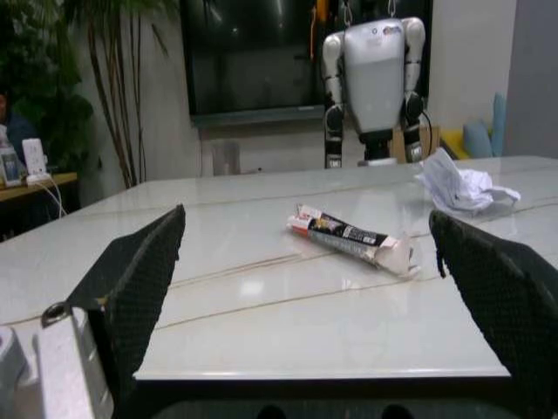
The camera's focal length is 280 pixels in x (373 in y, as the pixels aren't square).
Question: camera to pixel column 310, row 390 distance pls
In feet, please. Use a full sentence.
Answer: The range from the camera to pixel column 310, row 390 is 0.7 feet.

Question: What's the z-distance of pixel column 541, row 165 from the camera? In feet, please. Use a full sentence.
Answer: The z-distance from the camera to pixel column 541, row 165 is 2.5 feet.

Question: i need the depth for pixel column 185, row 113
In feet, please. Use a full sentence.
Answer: From where the picture was taken, pixel column 185, row 113 is about 8.2 feet away.

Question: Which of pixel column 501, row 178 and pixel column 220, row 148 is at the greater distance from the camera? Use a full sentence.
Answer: Of pixel column 501, row 178 and pixel column 220, row 148, the camera is farther from pixel column 220, row 148.

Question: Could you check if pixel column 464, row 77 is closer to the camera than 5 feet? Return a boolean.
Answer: False

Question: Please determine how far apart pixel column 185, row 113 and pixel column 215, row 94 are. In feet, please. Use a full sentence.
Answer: The real-world distance between pixel column 185, row 113 and pixel column 215, row 94 is approximately 1.2 feet.

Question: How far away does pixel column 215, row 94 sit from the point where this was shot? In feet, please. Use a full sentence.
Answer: Relative to the camera, pixel column 215, row 94 sits at a depth of 7.7 feet.

